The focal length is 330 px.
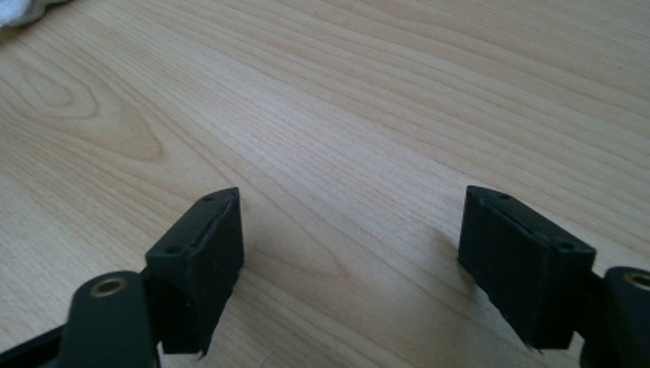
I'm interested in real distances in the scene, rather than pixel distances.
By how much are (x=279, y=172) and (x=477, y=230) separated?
2.70 inches

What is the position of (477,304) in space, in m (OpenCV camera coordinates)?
(0.046, 0.036, 0.100)

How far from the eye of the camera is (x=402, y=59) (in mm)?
151

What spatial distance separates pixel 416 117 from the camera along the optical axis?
0.441 feet

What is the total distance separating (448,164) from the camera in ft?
0.406

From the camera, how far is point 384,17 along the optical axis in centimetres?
16.5

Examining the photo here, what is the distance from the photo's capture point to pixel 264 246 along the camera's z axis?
0.353 ft

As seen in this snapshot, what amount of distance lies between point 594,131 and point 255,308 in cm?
14.5

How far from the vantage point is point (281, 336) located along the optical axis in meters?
0.095

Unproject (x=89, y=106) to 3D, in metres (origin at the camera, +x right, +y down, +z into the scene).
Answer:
(-0.095, -0.031, 0.135)

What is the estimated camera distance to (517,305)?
68mm

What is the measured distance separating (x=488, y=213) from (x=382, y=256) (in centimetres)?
3.9

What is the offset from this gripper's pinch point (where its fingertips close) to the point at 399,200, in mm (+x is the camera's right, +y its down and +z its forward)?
(17, -1, 4)

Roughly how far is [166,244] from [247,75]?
0.100 m

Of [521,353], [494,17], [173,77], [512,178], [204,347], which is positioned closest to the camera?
[204,347]

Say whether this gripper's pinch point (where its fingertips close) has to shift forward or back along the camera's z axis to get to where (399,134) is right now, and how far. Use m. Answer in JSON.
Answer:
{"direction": "forward", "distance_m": 0.018}

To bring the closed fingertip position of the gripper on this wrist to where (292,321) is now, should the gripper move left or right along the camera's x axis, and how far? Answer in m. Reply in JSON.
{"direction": "left", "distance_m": 0.018}

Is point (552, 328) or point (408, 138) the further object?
point (408, 138)

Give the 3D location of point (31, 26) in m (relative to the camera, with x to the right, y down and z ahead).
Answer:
(-0.140, -0.075, 0.159)

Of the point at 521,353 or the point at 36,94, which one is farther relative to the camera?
the point at 36,94

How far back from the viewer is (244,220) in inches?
4.42

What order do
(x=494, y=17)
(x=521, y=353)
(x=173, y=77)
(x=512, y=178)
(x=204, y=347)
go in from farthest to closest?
1. (x=494, y=17)
2. (x=173, y=77)
3. (x=512, y=178)
4. (x=521, y=353)
5. (x=204, y=347)

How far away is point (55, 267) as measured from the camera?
0.103m

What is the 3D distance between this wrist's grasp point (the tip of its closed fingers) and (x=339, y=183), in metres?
0.010

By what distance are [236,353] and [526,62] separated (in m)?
0.166

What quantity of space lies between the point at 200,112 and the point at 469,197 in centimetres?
10.5
